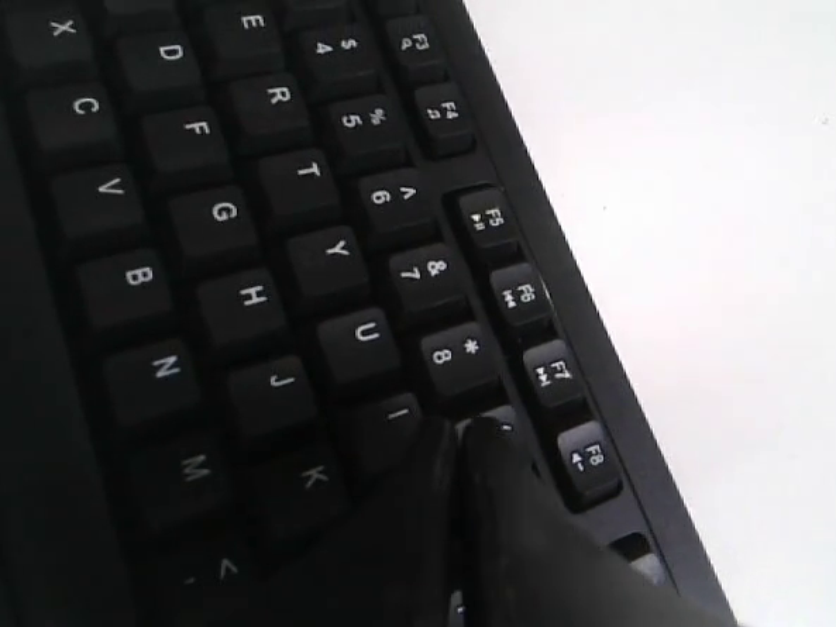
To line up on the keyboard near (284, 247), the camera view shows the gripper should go up.
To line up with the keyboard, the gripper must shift left.
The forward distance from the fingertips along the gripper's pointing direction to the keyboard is thirty-nine millimetres.
